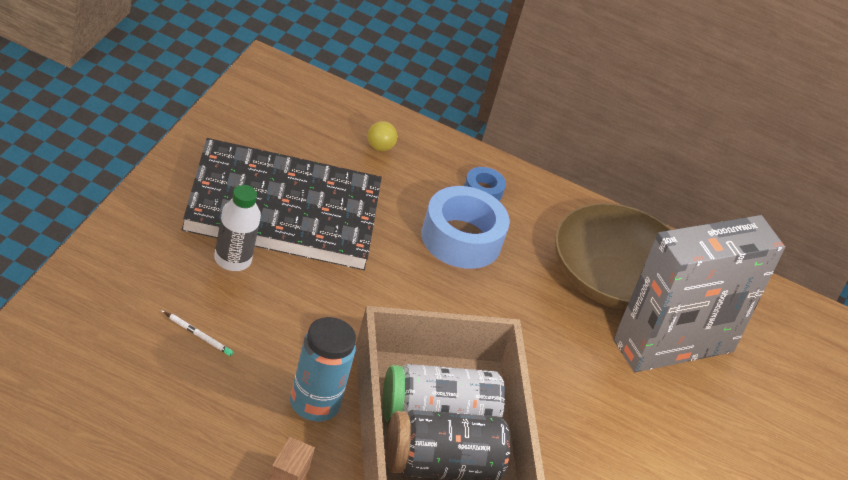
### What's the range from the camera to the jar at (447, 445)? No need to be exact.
roughly 2.1 metres

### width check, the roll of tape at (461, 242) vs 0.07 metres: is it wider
yes

